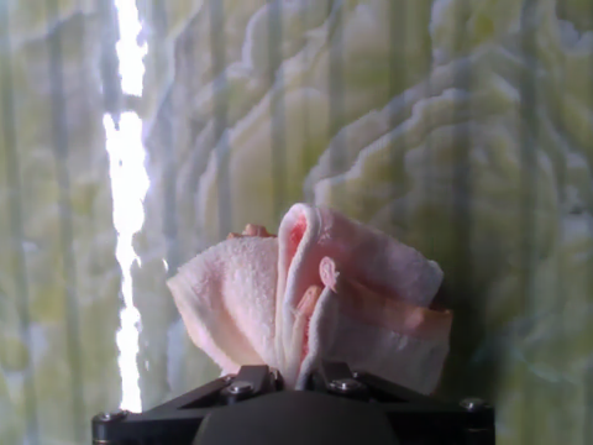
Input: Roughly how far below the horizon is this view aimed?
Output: 78°
